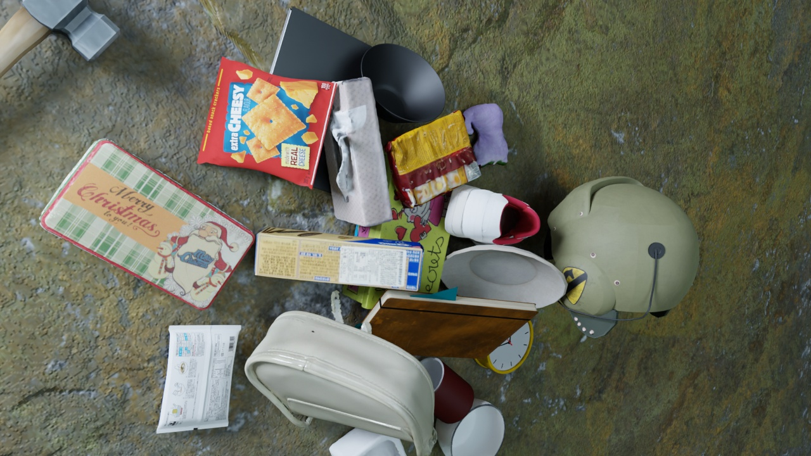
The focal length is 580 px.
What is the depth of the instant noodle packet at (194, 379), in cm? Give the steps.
Opposite edges: (205, 325), (193, 429)
Real size ≈ 13.1 cm
Size in the image = sqrt((205 - 193)^2 + (429 - 325)^2) = 105 px
Distance = focal length * real size / size in the image = 580 * 13.1 / 105 = 72.4 cm
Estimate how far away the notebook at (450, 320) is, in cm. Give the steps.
Opposite edges: (364, 318), (513, 333)
Real size ≈ 21.1 cm
Size in the image = sqrt((513 - 364)^2 + (333 - 318)^2) = 150 px
Distance = focal length * real size / size in the image = 580 * 21.1 / 150 = 81.6 cm
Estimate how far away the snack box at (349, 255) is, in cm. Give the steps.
Opposite edges: (255, 250), (421, 268)
Real size ≈ 21.1 cm
Size in the image = sqrt((421 - 255)^2 + (268 - 250)^2) = 167 px
Distance = focal length * real size / size in the image = 580 * 21.1 / 167 = 73.3 cm
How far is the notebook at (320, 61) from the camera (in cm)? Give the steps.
Opposite edges: (354, 38), (314, 187)
Real size ≈ 20.3 cm
Size in the image = sqrt((354 - 314)^2 + (187 - 38)^2) = 154 px
Distance = focal length * real size / size in the image = 580 * 20.3 / 154 = 76.5 cm
